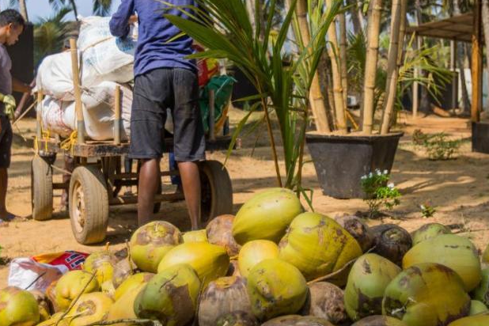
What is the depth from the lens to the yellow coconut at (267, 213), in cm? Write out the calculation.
Edge pixels: (288, 189), (241, 245)
Actual size parallel to the image plane ≈ 20.9 cm
Apparent size = √((288 − 241)² + (245 − 189)²) = 73 px
Focal length ≈ 670 px
Distance = focal length × actual size ÷ apparent size = 670 × 20.9 ÷ 73 = 191.8 cm
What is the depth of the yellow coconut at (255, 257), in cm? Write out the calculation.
Edge pixels: (236, 267), (277, 245)
Actual size parallel to the image plane ≈ 12.5 cm
Apparent size = √((277 − 236)² + (267 − 245)²) = 47 px
Distance = focal length × actual size ÷ apparent size = 670 × 12.5 ÷ 47 = 178.2 cm
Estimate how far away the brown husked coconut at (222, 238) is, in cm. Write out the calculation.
Edge pixels: (230, 214), (230, 256)
Actual size parallel to the image plane ≈ 13.0 cm
Apparent size = 256 − 214 = 42 px
Distance = focal length × actual size ÷ apparent size = 670 × 13.0 ÷ 42 = 207.4 cm
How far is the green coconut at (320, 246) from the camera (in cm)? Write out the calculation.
Edge pixels: (289, 224), (344, 270)
Actual size parallel to the image plane ≈ 18.8 cm
Apparent size = √((344 − 289)² + (270 − 224)²) = 72 px
Distance = focal length × actual size ÷ apparent size = 670 × 18.8 ÷ 72 = 174.9 cm
